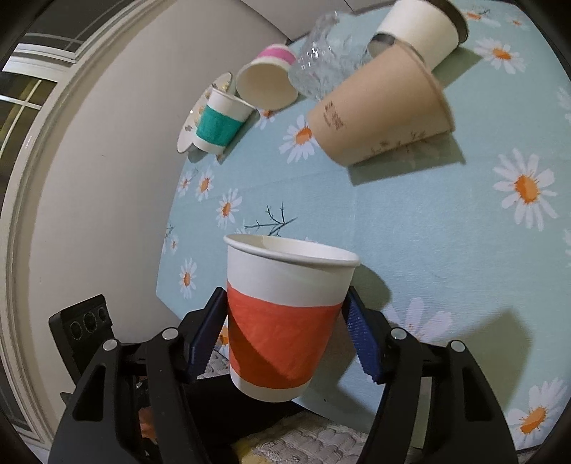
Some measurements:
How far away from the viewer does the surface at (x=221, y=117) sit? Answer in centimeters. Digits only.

26.3

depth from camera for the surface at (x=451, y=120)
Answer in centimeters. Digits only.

8.3

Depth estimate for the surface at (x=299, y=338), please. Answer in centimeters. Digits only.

9.3

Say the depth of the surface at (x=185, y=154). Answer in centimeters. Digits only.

71.3

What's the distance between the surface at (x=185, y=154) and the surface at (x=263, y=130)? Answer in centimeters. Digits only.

58.3

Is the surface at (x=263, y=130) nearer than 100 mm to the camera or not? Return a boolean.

False

